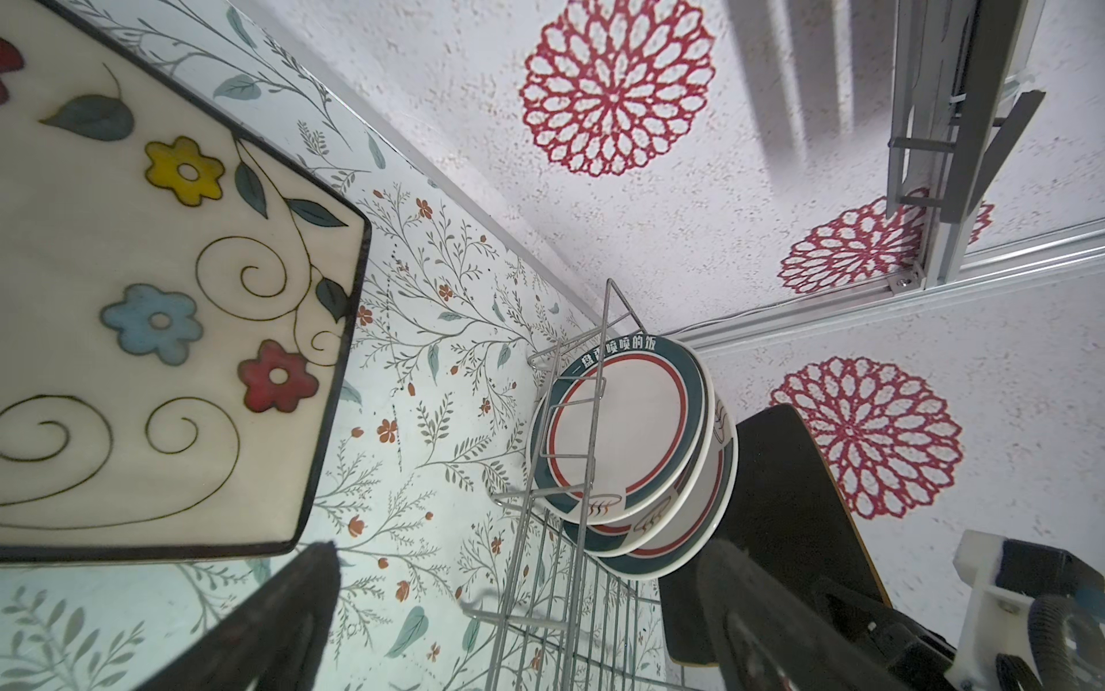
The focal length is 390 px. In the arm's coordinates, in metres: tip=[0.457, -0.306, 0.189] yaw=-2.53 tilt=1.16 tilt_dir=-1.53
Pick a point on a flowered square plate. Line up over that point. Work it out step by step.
Flowered square plate: pixel (150, 300)
Going straight down, the gripper lands at: (250, 547)
Offset right in the image ≈ -0.066 m
Offset up in the image ≈ 0.103 m
Image right, in the arm's axes = (cos(yaw), sin(yaw)) = (cos(-2.53), sin(-2.53)) = (-0.819, -0.574)
Image up, in the arm's axes = (-sin(yaw), cos(yaw)) = (0.574, -0.819)
Move = offset right * image right + offset up * image up = -0.066 * (-0.819, -0.574) + 0.103 * (0.574, -0.819) = (0.113, -0.046) m
New position = tip + move = (0.457, -0.306) + (0.113, -0.046) = (0.570, -0.352) m
Length of the move = sqrt(0.113^2 + (-0.046)^2) = 0.122 m
Lined up before moving (within 0.02 m)? 0.122 >= 0.02, so no
